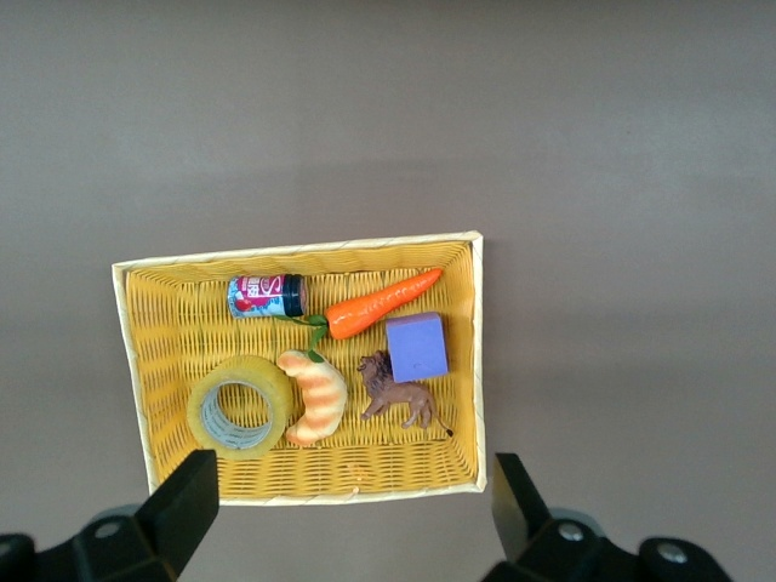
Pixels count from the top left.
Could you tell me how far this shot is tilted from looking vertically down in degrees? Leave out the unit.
8

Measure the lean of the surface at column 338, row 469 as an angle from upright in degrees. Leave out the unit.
29

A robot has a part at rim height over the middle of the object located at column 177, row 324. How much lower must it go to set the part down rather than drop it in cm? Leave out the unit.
6.3

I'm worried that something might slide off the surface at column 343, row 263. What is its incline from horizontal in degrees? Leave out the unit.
65

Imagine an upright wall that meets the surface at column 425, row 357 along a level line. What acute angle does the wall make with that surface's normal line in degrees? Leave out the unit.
2

